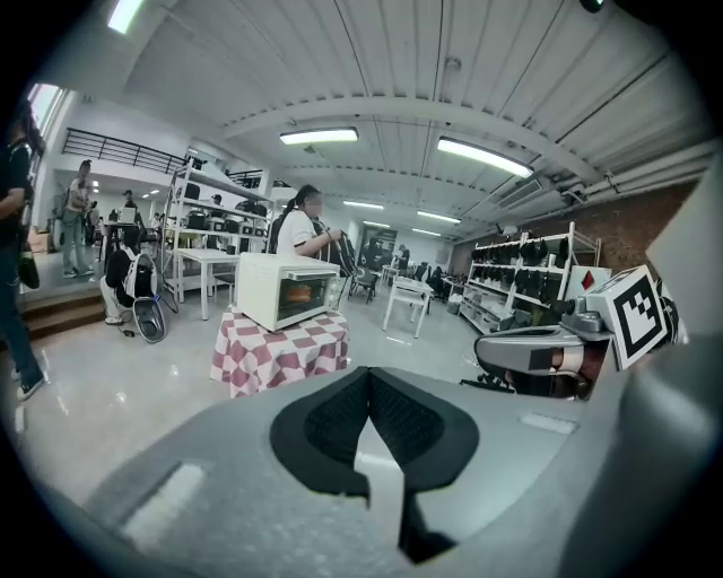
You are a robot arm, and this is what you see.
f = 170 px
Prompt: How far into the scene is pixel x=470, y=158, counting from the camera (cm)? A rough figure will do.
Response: around 200 centimeters

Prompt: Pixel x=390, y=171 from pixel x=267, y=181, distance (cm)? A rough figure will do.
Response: around 277 centimeters

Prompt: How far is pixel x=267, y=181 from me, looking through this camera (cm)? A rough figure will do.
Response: around 326 centimeters

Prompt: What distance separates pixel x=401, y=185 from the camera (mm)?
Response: around 3664 millimeters

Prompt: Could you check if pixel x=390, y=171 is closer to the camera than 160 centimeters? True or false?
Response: false

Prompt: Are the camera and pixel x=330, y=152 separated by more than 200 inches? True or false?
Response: false

